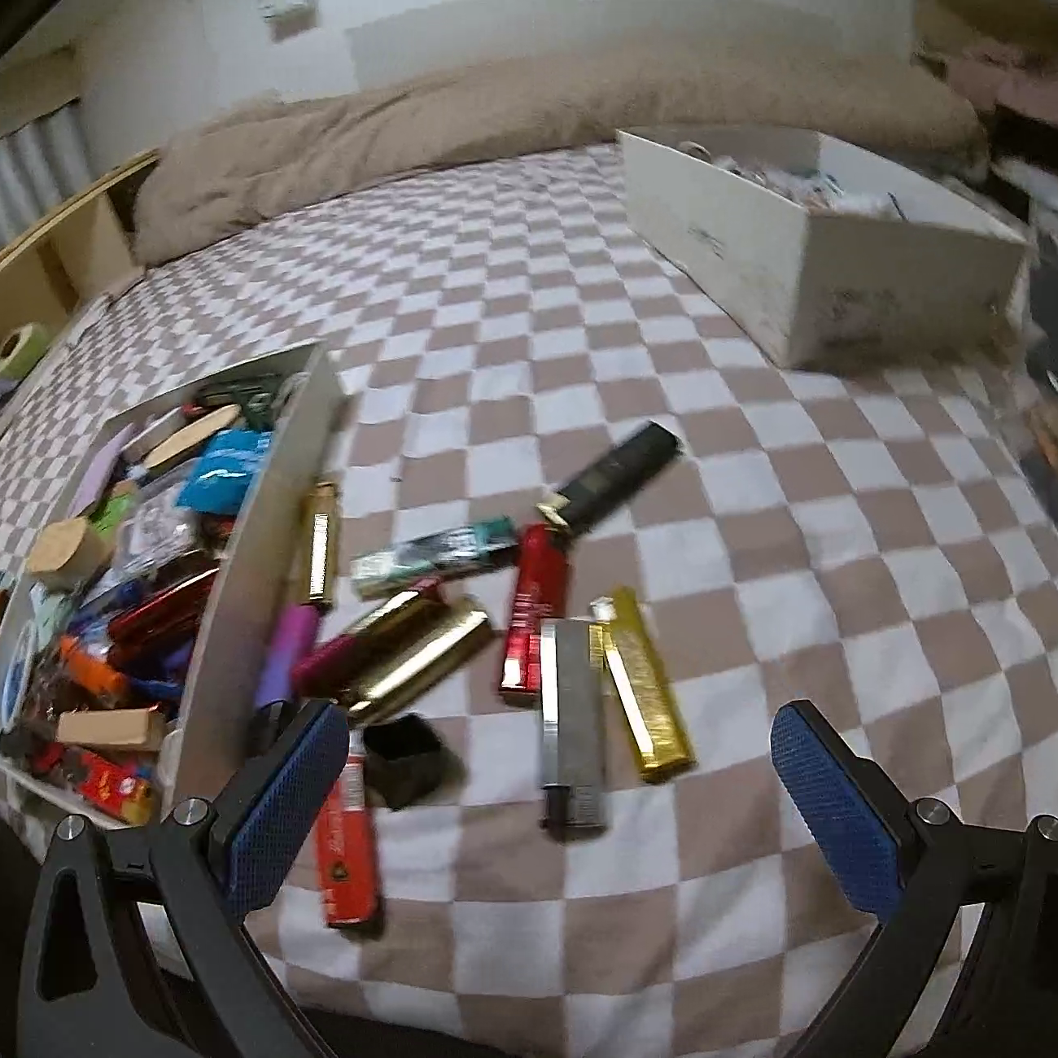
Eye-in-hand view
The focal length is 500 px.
Hey, how wide's the gold lighter at (659, 736)?
About 19 millimetres
Of the red lighter at (541, 560) and the gold lighter at (659, 736), which has the smaller depth?
The gold lighter
Please give distance of the red lighter at (541, 560) from the gold lighter at (659, 736).
About 91 millimetres
